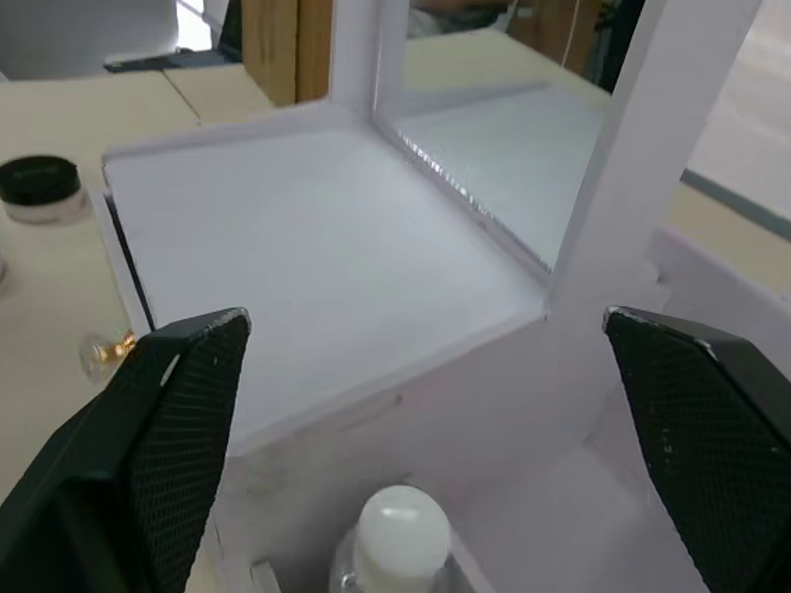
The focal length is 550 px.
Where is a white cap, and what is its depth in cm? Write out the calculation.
Location: (403, 532)
Edges: (357, 534), (444, 563)
Span in pixels = sqrt((444 - 357)**2 + (563 - 534)**2) = 92 px
Actual span ~ 2.3 cm
Distance from the camera = focal length * actual span / span in pixels = 550 * 2.3 / 92 = 13.8 cm
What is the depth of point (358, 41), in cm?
25.6
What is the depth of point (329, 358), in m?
0.159
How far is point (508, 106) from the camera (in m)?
0.294
